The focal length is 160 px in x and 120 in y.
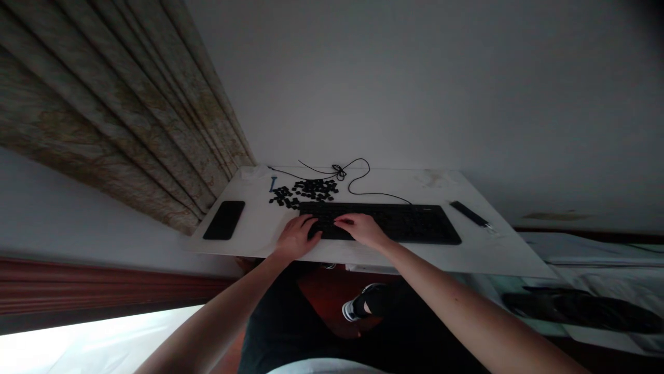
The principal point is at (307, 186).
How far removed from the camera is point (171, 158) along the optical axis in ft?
1.087

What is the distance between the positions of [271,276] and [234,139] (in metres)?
0.531

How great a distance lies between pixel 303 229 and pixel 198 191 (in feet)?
1.055

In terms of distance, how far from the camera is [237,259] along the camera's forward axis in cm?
80.2

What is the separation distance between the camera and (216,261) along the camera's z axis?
0.621 m

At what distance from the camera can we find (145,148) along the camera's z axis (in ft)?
0.931

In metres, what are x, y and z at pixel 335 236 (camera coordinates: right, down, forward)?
(0.075, 0.176, 0.428)

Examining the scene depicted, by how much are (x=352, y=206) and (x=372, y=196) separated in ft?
0.281

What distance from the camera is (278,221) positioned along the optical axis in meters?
0.482

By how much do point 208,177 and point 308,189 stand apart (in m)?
0.318

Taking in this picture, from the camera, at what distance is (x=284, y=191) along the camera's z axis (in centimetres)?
57.5

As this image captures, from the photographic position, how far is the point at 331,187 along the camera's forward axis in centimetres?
57.7

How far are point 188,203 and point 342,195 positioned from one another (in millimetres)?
446

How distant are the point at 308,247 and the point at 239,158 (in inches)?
19.82

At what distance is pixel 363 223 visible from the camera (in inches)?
14.38

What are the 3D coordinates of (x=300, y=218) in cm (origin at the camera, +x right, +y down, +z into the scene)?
(-1.8, 11.6, 43.6)

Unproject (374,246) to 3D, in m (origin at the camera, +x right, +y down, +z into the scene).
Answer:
(0.138, 0.161, 0.328)

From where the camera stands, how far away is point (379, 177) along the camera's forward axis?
1.956 ft
